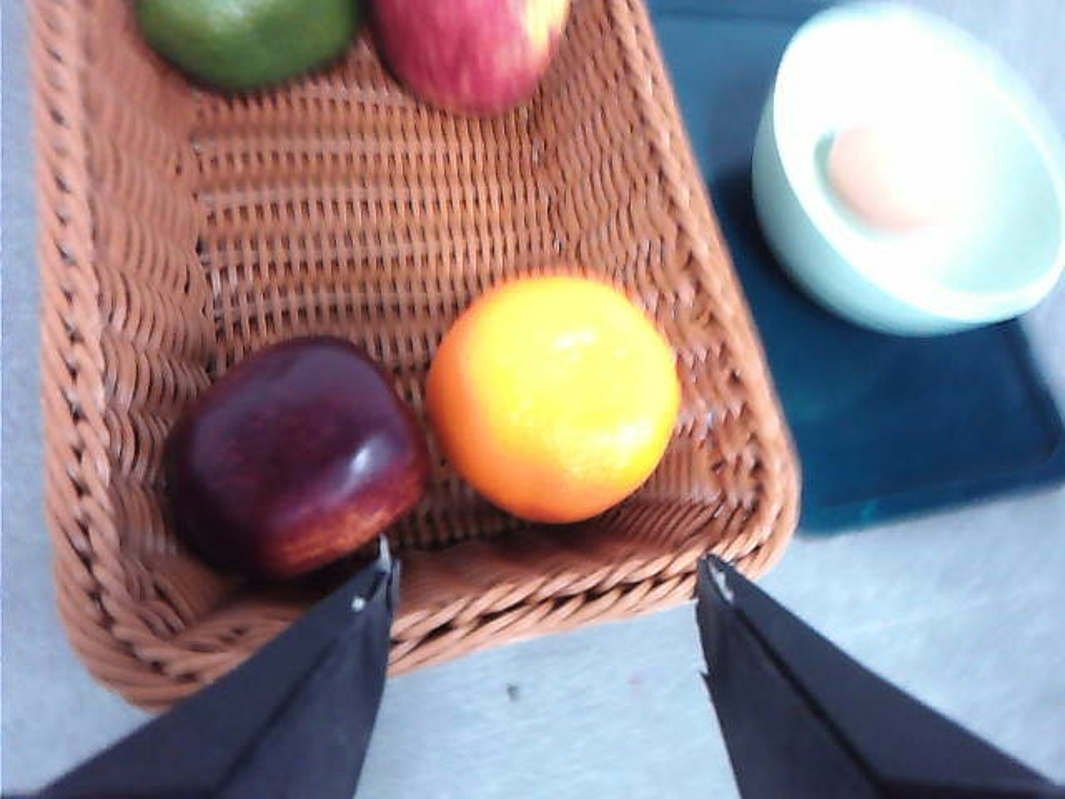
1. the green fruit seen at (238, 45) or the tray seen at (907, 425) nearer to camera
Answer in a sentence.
The green fruit is closer.
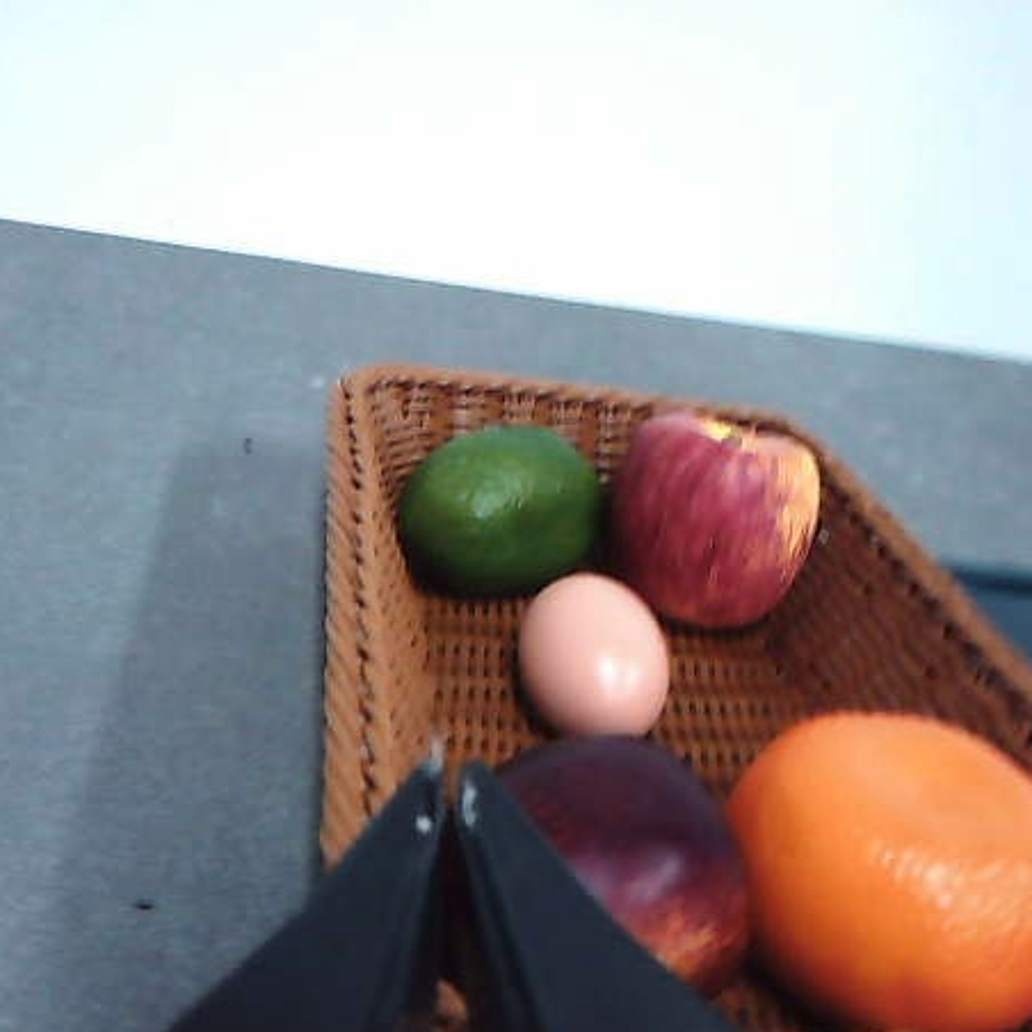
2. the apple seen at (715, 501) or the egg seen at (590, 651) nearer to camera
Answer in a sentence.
The egg is closer.
